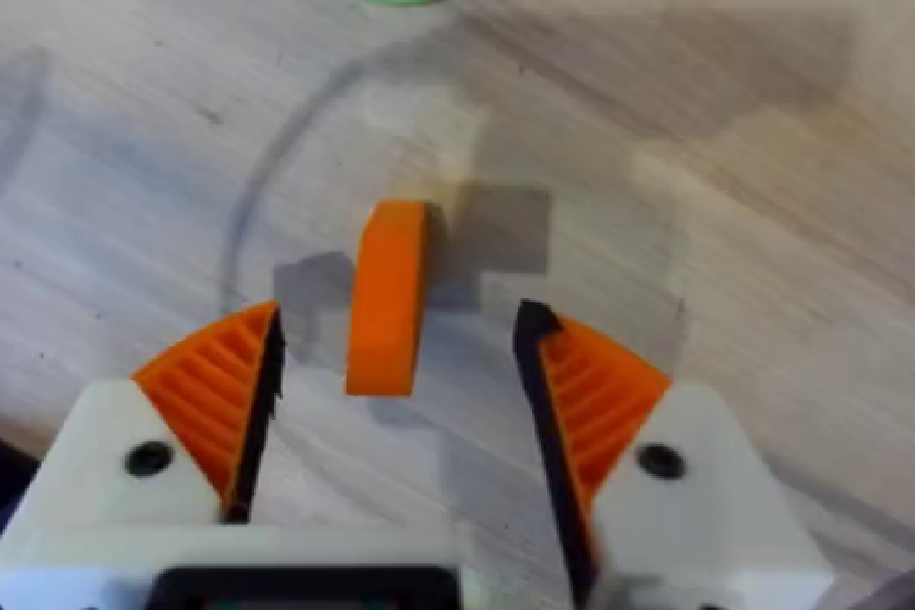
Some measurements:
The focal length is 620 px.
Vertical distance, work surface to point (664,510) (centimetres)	15.0
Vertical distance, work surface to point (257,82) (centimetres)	0.0
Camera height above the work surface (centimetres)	24.5
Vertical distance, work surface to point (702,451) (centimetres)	13.4
